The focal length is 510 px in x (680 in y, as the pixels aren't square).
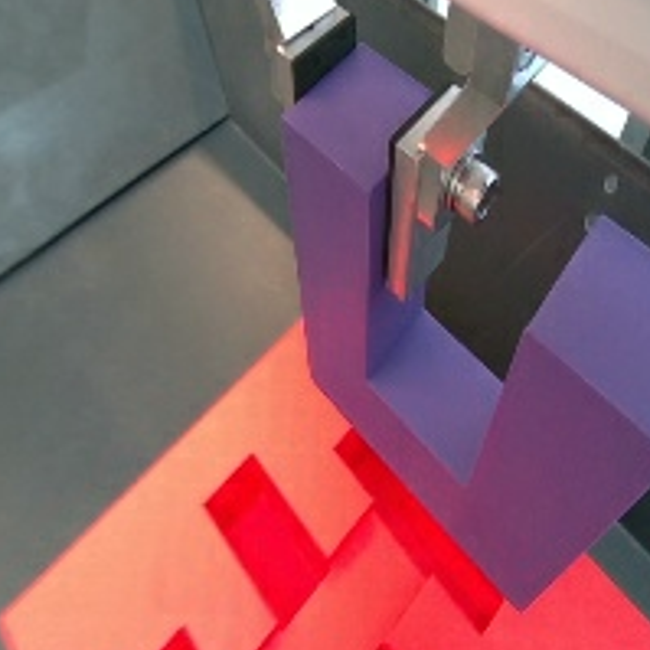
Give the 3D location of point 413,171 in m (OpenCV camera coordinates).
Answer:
(0.020, -0.026, 0.113)

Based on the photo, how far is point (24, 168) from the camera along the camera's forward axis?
1.358 feet

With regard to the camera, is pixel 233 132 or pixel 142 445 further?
pixel 233 132

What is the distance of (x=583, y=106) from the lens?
0.979 feet

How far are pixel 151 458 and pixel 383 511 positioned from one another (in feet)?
0.511

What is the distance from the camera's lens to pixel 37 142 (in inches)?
16.46

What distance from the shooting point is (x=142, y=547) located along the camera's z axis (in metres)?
0.264

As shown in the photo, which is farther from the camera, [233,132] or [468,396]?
[233,132]

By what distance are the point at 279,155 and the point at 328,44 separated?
327 millimetres

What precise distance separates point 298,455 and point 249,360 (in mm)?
105

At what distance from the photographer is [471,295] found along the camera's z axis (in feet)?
1.162

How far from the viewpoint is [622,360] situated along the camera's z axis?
96 millimetres

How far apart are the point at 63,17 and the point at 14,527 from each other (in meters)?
0.306

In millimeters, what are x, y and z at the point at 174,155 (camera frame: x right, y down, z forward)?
(-139, -118, 473)

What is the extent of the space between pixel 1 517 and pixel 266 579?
17.4 centimetres

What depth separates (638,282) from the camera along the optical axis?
10.4 cm

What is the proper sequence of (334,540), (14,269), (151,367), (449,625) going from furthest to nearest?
(14,269) > (151,367) > (334,540) > (449,625)

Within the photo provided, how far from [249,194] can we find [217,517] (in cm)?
23.0

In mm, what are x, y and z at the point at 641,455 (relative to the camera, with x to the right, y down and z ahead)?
(59, 18, 93)

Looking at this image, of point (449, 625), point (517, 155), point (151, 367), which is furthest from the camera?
point (151, 367)

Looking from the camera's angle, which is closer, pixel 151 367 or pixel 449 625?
pixel 449 625

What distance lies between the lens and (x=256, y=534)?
1.021 ft

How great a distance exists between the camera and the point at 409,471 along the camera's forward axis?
183 mm
